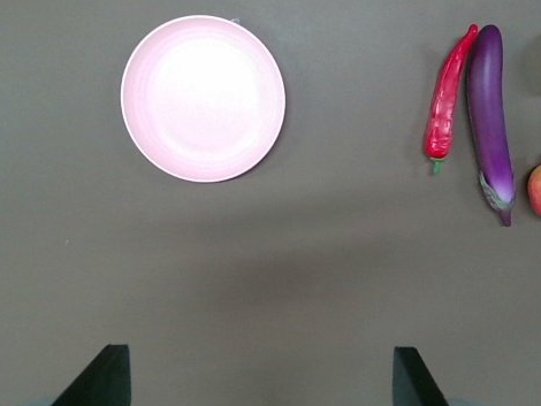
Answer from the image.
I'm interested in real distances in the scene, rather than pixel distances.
dist the point at column 297, row 151 to the point at column 403, row 181	14 cm.
depth difference (the point at column 70, row 240 farther than the point at column 469, row 41)	10 cm.
depth of the point at column 220, row 331	62 cm.
depth of the point at column 403, row 181	57 cm.
the point at column 469, row 41 distance from the point at column 254, row 86	26 cm.
